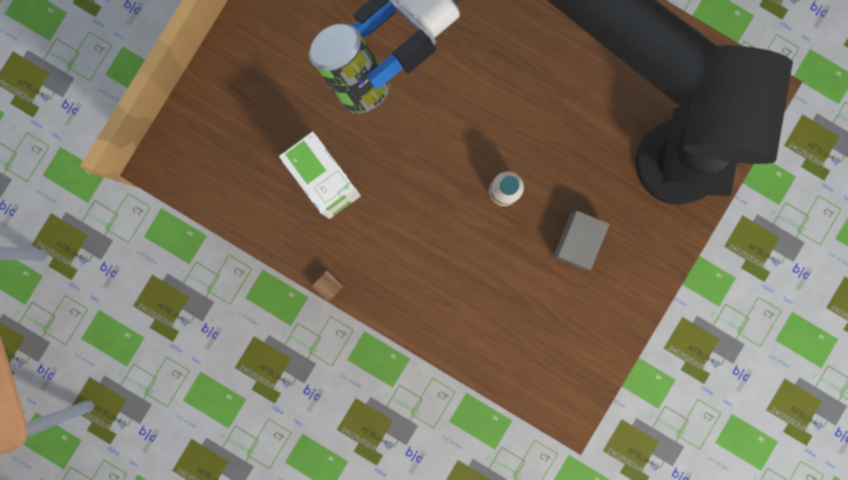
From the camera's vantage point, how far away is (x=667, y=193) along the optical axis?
5.728 feet

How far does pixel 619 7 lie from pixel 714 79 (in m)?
0.161

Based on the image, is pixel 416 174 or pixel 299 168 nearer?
pixel 299 168

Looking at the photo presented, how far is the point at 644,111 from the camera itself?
1.786 m

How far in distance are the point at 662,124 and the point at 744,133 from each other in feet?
1.826

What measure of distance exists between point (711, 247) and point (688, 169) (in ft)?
3.397

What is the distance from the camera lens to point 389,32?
1788 millimetres

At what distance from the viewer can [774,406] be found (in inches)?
100.31

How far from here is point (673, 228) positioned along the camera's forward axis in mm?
1779

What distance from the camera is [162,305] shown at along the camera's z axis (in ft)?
8.364

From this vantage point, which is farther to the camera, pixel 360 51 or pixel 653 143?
pixel 653 143

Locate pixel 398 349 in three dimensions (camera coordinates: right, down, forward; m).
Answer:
(-0.061, 0.264, 2.548)

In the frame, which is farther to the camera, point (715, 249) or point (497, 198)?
point (715, 249)

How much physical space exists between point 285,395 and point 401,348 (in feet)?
0.985

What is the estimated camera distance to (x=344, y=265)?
1.774m

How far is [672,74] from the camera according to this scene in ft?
4.135

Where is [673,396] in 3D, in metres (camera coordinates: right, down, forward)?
(0.600, 0.377, 2.548)
